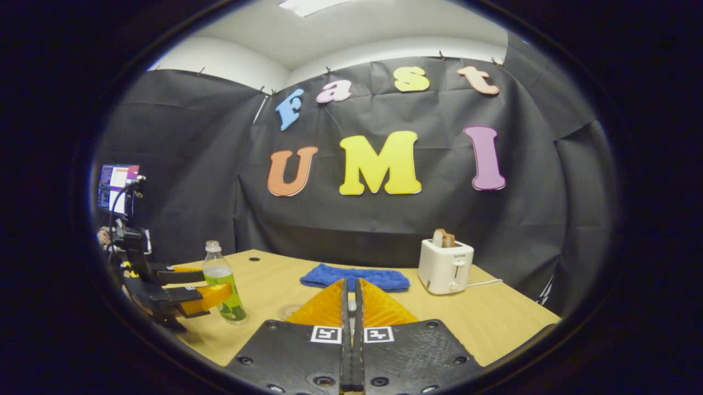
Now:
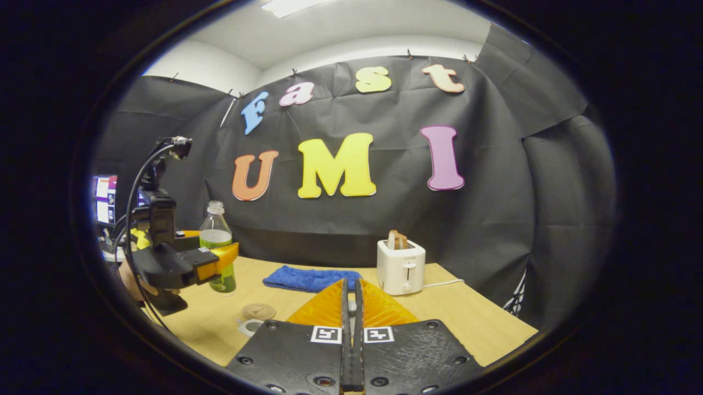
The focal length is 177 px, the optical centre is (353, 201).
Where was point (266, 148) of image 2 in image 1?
[305, 144]
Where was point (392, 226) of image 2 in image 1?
[437, 225]
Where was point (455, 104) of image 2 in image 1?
[492, 105]
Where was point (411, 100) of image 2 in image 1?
[450, 100]
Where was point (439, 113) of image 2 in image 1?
[479, 114]
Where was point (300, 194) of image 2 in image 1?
[341, 191]
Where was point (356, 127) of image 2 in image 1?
[399, 125]
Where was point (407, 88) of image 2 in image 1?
[445, 89]
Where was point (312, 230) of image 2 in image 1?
[354, 228]
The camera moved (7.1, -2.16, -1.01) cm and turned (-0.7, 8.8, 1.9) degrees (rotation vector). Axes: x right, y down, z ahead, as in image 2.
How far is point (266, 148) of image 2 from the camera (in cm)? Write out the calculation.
Match in image 1: (305, 144)
Lens distortion: too large to triangulate
Estimated depth ~ 84.6 cm
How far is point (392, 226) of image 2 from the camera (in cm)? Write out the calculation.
Match in image 1: (437, 225)
Lens distortion: too large to triangulate
Estimated depth ~ 65.9 cm
